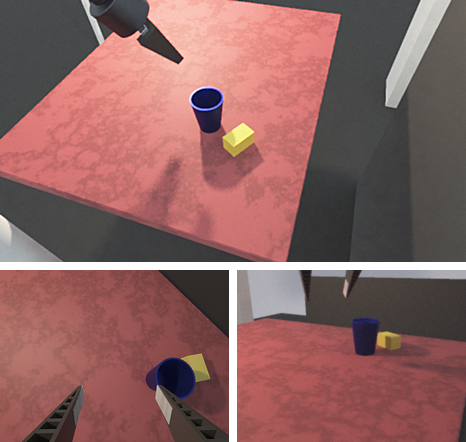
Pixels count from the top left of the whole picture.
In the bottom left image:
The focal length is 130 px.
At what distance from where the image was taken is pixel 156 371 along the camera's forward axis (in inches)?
8.33

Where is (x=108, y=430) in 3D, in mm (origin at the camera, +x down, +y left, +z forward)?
(153, 13, 260)

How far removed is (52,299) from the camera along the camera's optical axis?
31.8cm

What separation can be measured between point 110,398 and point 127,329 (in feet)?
0.558

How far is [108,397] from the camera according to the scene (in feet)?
0.902

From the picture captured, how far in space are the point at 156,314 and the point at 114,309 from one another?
0.109 m

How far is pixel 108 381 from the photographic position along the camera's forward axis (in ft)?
0.928

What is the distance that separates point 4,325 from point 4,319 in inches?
0.59

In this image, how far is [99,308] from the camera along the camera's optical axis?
323 mm

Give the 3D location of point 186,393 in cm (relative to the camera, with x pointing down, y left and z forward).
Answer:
(6.3, -12.0, 21.0)

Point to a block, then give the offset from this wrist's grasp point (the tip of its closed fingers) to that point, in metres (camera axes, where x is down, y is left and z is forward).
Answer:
(198,367), offset (-0.016, -0.173, 0.132)

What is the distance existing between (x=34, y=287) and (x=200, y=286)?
662 mm

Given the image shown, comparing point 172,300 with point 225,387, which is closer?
point 225,387

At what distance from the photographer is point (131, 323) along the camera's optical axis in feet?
1.049

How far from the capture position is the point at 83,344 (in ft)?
0.978

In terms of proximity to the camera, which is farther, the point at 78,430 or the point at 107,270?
the point at 107,270

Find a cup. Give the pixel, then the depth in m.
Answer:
(172,377), 0.266 m

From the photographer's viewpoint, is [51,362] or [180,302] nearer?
[51,362]

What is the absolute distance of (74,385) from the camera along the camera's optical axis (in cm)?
27.5
